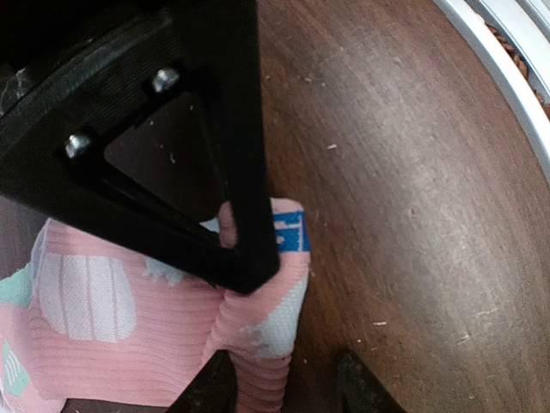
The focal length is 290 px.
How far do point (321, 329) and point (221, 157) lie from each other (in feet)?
0.23

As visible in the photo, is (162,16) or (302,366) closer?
(162,16)

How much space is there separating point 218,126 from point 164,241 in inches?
1.15

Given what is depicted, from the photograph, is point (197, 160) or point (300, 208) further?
point (197, 160)

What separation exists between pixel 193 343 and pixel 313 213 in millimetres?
66

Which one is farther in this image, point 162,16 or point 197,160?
point 197,160

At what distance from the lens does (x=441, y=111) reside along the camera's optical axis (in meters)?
0.09

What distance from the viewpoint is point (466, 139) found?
8.8 centimetres

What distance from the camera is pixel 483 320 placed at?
8.3 cm

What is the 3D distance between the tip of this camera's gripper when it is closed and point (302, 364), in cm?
0.9

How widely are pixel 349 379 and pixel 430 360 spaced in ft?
0.11

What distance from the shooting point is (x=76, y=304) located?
109 millimetres

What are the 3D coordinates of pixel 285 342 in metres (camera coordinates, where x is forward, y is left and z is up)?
(0.085, -0.001, -0.040)

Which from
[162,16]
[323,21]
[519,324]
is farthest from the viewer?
[323,21]

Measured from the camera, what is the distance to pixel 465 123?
8.8 cm

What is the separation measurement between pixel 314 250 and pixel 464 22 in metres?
0.12

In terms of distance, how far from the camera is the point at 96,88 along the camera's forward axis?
0.04 meters

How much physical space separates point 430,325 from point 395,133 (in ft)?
0.23

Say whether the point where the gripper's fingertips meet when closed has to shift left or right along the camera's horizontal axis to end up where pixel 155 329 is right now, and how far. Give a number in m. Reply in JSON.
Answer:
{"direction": "left", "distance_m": 0.053}

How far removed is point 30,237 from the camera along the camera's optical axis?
0.15 m

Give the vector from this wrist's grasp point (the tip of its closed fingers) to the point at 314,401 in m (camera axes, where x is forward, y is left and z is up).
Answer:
(0.003, -0.011, -0.019)

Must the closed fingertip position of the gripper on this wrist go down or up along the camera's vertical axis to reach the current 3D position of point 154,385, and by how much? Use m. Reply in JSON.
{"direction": "down", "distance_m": 0.023}

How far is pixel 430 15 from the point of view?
0.09m

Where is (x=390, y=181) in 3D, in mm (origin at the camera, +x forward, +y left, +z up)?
(95, -37, 12)

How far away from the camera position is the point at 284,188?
0.340ft

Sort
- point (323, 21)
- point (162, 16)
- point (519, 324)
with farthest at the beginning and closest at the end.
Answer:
point (323, 21) → point (519, 324) → point (162, 16)

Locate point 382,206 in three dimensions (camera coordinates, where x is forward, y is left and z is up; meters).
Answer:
(0.095, -0.034, 0.003)
